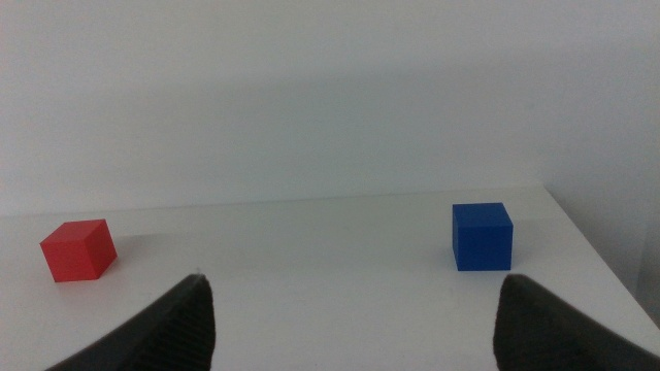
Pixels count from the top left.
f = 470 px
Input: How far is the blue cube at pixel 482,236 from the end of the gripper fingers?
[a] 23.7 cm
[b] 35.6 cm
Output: b
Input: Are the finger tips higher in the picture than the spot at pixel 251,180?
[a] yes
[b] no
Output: b
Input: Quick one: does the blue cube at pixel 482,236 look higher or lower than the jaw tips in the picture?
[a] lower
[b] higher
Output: b
